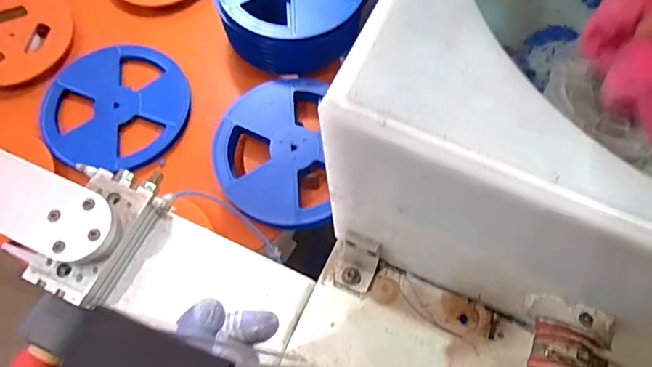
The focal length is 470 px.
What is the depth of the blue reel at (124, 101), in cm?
108.4
